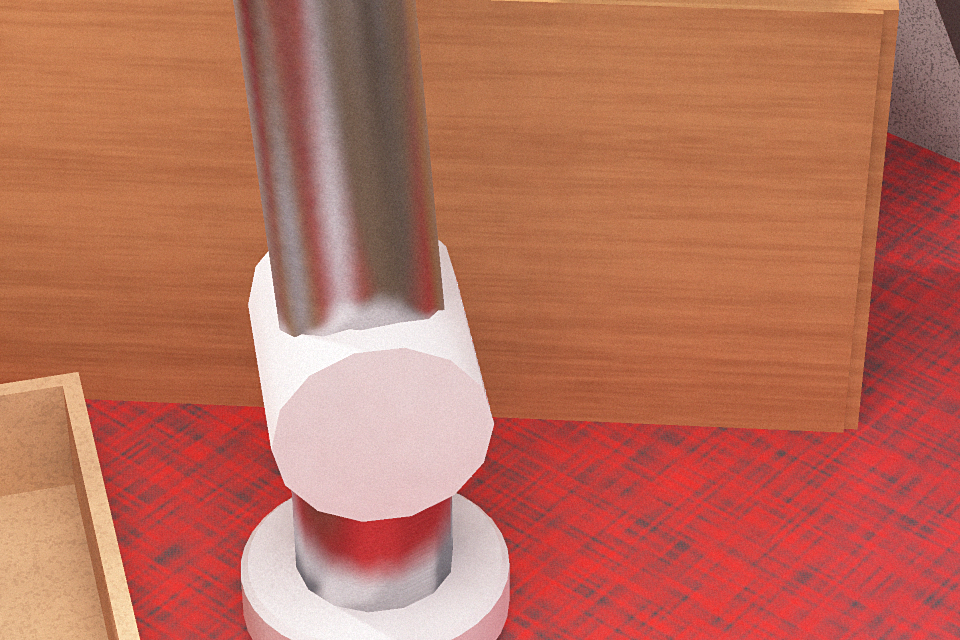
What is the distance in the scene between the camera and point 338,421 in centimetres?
137.6

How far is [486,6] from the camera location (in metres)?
1.49

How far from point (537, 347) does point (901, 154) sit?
0.37 meters

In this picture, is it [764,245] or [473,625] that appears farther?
[764,245]

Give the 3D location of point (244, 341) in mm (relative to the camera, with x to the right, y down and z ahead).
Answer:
(-137, 12, 1642)

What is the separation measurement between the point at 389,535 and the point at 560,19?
0.29 metres

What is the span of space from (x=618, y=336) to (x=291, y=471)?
29.4 centimetres

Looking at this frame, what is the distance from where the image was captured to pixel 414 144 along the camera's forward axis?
132.4cm

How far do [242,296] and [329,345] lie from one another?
0.27 meters

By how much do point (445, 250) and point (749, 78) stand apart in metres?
0.19

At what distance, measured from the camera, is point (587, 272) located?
1593 millimetres

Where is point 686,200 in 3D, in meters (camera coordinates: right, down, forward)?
(0.114, -0.066, 1.558)

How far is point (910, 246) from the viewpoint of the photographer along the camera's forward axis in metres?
1.80

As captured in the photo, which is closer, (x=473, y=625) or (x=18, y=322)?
(x=473, y=625)

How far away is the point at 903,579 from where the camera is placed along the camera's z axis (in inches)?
61.01

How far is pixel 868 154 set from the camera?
1531 mm

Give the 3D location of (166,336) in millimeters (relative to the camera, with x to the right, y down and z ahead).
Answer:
(-182, 10, 1644)

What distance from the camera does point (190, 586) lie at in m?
1.55

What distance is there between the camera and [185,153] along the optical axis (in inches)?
61.59

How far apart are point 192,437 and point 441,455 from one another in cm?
29.0

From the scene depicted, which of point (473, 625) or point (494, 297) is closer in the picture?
point (473, 625)
